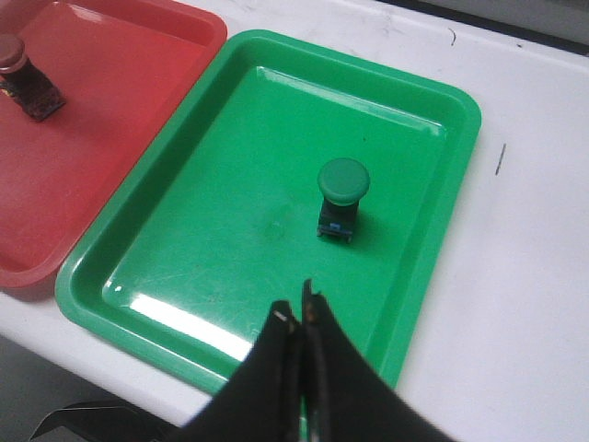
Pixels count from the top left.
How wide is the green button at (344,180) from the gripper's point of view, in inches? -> 1.4 in, roughly.
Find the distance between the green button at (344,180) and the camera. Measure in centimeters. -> About 32.7 cm.
